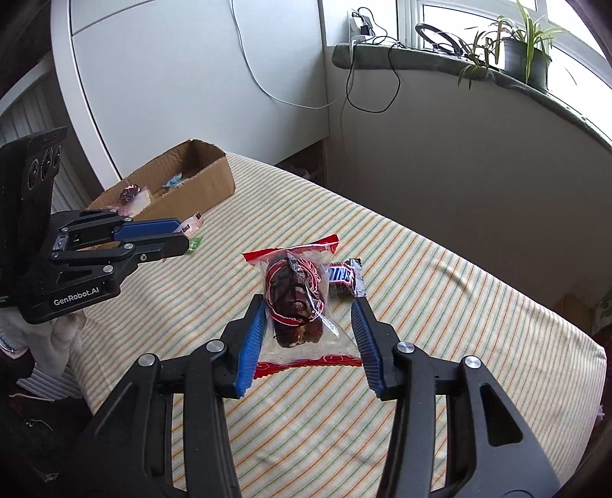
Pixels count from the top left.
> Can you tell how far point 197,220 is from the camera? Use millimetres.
180
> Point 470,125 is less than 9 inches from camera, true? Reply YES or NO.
NO
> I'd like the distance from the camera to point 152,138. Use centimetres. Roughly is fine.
36
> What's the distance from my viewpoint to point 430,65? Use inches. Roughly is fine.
15
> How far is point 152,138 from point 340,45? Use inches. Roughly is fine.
21
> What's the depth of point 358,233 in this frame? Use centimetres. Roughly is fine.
26
